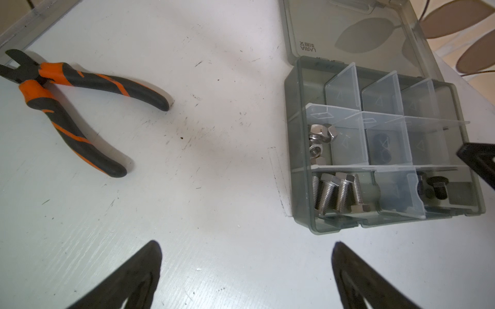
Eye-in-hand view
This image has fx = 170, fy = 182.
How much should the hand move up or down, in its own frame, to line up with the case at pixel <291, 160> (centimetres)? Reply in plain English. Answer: For the arm to point straight at the case at pixel <291, 160>, its up/down shift in the gripper frame is 2.2 cm down.
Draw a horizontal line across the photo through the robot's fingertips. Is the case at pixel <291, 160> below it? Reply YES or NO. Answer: NO.
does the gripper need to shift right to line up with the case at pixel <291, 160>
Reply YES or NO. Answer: YES
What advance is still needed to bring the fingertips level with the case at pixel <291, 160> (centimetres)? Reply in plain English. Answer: The approach-axis offset between the TCP and the case at pixel <291, 160> is 13.8 cm.
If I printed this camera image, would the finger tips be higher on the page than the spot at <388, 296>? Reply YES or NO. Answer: YES.
